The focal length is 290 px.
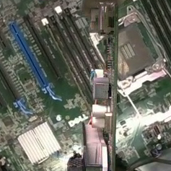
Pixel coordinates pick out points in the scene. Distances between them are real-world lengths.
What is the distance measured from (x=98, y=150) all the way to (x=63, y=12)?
25.3 cm

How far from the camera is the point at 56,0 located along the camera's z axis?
0.360 m

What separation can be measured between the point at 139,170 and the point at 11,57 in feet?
0.764

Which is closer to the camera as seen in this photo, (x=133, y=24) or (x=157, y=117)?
(x=157, y=117)

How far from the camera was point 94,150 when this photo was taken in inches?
5.56

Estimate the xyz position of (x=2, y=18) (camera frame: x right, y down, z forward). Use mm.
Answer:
(-106, -86, 361)

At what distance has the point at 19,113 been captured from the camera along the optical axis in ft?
1.228

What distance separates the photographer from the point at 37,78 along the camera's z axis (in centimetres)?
36.4

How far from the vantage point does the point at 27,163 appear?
0.383 m

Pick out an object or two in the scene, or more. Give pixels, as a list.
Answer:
- gpu [98, 119]

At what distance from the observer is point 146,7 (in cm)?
36.4

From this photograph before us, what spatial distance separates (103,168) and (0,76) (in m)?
0.261

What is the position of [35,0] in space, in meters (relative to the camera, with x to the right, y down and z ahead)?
(-0.064, -0.109, 0.360)

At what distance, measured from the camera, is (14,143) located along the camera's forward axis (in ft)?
1.242

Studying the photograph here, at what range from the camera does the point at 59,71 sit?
0.368 meters

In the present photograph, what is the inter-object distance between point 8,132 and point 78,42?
5.90 inches

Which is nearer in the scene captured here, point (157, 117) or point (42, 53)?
point (157, 117)

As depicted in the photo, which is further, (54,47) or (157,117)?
(54,47)
